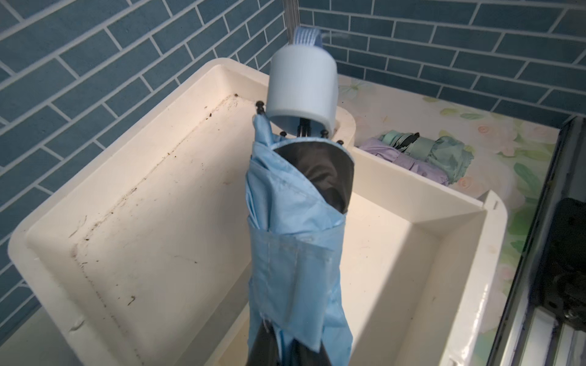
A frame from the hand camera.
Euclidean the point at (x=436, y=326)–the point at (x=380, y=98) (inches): 23.0
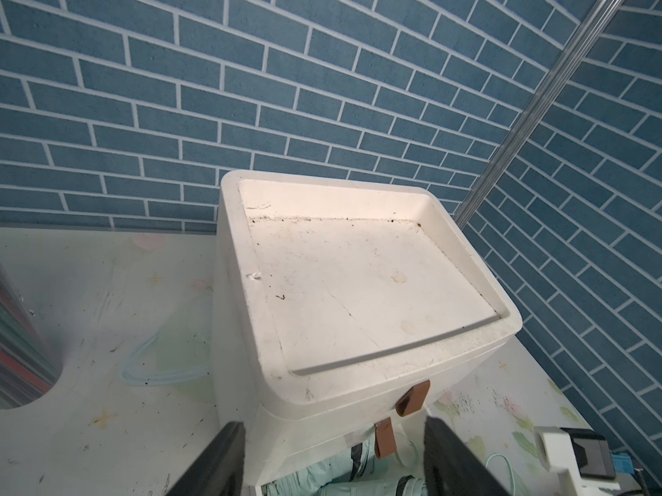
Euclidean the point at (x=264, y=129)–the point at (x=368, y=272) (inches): 14.9
